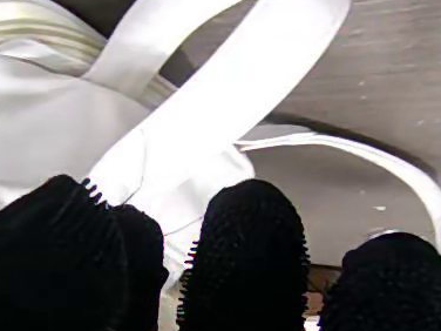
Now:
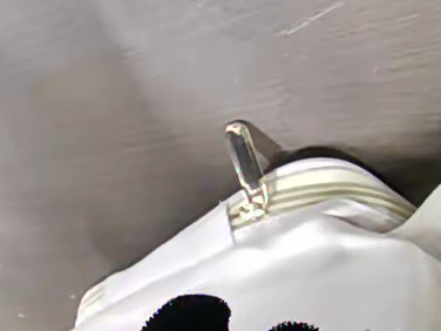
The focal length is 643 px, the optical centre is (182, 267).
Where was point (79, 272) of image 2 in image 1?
out of view
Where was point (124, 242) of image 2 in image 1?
out of view
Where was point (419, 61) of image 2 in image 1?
out of view
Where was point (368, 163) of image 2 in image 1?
out of view
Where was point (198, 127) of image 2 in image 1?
out of view
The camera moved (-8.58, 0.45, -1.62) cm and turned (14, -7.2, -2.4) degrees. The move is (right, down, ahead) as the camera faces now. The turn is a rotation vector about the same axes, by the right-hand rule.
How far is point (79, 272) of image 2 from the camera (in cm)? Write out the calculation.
In image 1: out of view, so can't triangulate
Depth ≈ 40.1 cm
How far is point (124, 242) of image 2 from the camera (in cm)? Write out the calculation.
In image 1: out of view, so can't triangulate
Depth ≈ 35.9 cm
